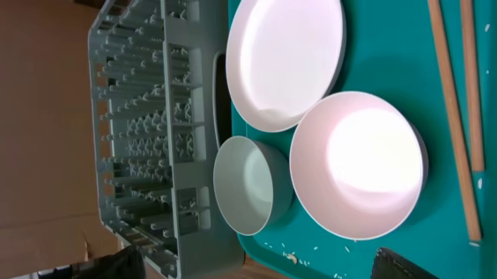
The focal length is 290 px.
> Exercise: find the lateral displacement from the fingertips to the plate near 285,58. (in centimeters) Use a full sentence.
The left/right gap between the gripper fingers and the plate near 285,58 measures 3.2 cm to the right.
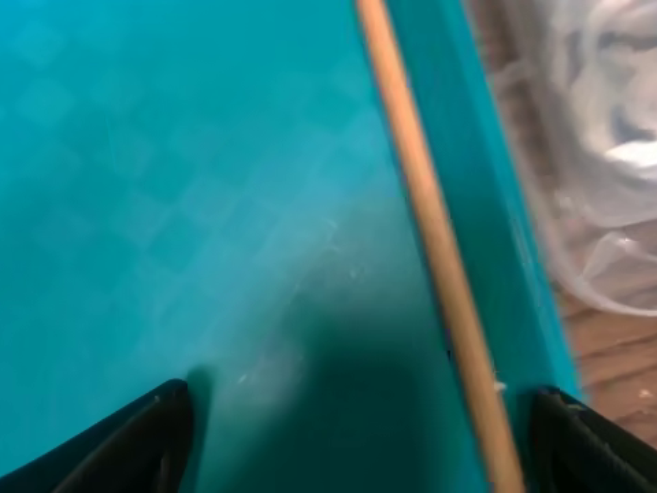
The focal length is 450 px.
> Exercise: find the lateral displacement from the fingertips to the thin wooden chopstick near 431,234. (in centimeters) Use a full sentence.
The left/right gap between the gripper fingers and the thin wooden chopstick near 431,234 measures 1.8 cm to the right.
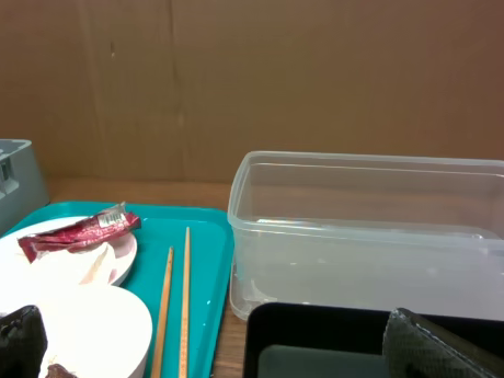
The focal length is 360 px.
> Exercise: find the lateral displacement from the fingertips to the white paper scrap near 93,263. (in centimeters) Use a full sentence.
The left/right gap between the gripper fingers and the white paper scrap near 93,263 measures 13.1 cm to the left.
